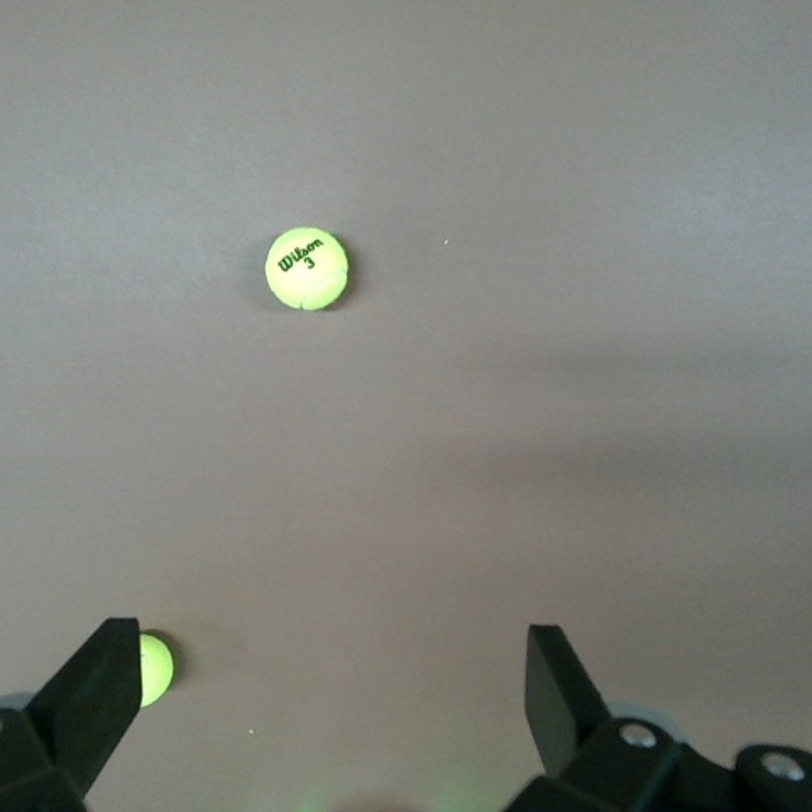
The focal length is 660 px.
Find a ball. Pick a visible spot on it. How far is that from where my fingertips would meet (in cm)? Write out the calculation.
Where the fingertips would meet: pixel (334, 661), depth ≈ 16.4 cm
Ball: pixel (308, 261), depth ≈ 52.8 cm
Forward = object depth - fingertip depth = 52.8 - 16.4 = 36.4 cm
Right of the fingertips ≈ -4.4 cm
Down from the fingertips ≈ -18.5 cm
Distance = sqrt(forward^2 + right^2 + down^2) = sqrt(36.4^2 + (-4.4)^2 + (-18.5)^2) = 41.1 cm
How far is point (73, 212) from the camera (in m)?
0.59
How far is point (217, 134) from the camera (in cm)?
57.0
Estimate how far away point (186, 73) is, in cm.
56.0
